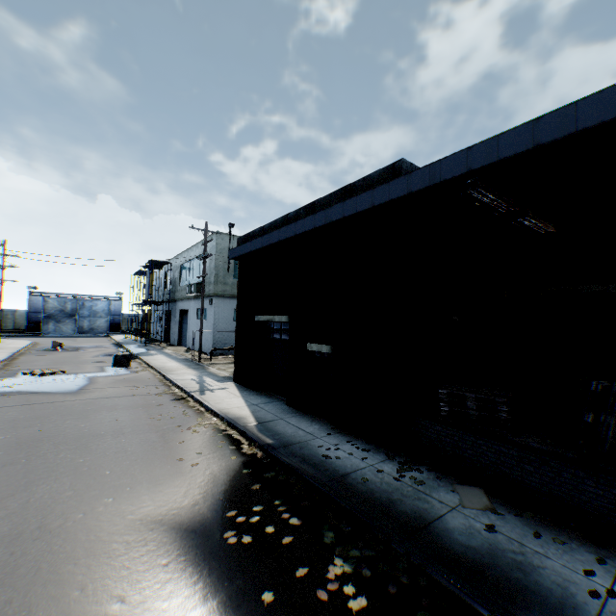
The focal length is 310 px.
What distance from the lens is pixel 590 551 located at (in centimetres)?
432

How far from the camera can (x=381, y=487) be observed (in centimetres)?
582

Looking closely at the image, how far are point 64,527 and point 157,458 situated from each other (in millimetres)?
2425

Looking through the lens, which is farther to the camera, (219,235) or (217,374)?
(219,235)

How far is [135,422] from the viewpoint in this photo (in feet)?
31.3

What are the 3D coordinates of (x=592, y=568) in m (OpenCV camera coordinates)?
(3.70, 3.39, 4.01)

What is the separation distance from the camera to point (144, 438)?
829 centimetres

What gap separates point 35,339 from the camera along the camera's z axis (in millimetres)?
37875

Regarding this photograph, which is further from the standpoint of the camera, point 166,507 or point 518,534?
point 166,507

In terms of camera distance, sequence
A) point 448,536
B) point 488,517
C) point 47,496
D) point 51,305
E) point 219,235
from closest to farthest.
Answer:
point 448,536 < point 488,517 < point 47,496 < point 219,235 < point 51,305

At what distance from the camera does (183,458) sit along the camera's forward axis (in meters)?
7.18

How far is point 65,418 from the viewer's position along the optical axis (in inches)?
381

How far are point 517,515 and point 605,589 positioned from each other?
4.61ft

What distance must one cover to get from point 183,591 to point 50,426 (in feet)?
25.9

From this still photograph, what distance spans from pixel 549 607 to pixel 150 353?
2706cm

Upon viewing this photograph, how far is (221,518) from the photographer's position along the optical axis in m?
5.08

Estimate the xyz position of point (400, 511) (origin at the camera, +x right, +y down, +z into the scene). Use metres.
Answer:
(1.54, 3.37, 5.09)

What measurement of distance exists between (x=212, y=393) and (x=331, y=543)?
9.21 m

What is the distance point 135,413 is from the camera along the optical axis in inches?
409

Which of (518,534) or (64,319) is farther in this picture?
(64,319)

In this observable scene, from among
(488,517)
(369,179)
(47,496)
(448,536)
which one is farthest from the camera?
(369,179)

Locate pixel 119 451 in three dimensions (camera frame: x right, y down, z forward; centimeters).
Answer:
(-454, 347, 743)

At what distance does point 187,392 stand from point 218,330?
12.1 metres
